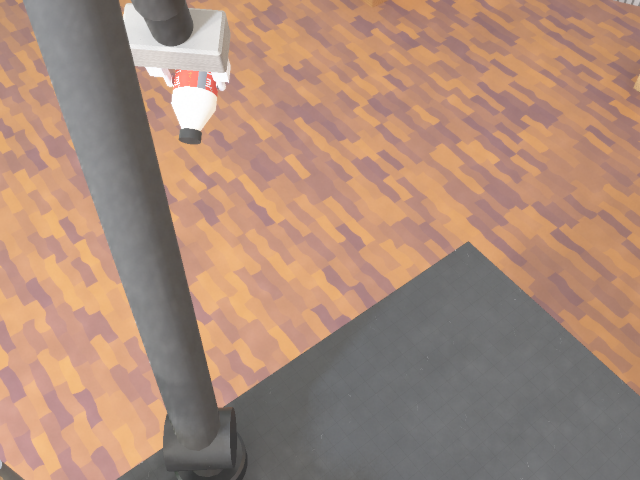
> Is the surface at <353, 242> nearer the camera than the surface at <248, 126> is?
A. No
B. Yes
B. Yes
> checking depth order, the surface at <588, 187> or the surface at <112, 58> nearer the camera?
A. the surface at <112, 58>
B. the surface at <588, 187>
A. the surface at <112, 58>
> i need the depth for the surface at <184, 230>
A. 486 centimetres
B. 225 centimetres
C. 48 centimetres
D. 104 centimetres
B. 225 centimetres
